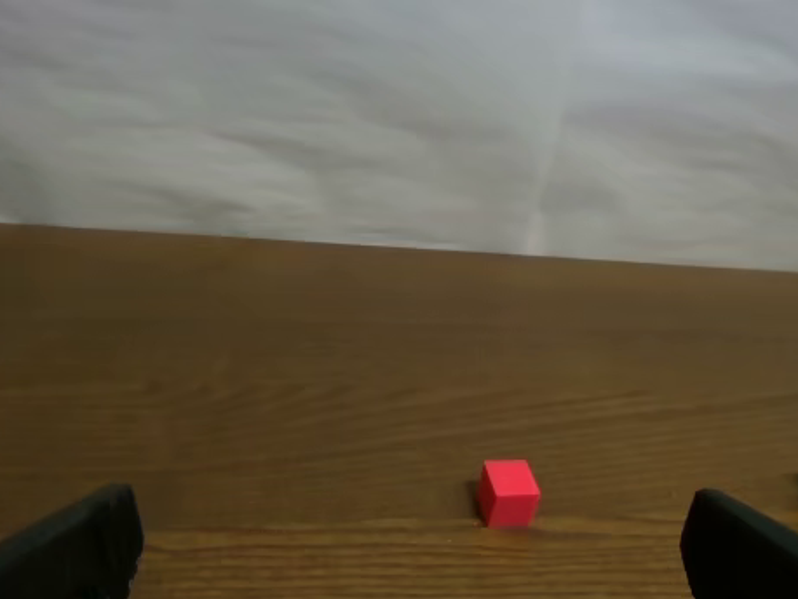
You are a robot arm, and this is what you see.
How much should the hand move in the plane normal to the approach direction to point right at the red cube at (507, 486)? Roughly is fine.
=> right 5 centimetres, then down 15 centimetres
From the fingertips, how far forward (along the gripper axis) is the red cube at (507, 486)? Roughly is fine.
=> 17 centimetres
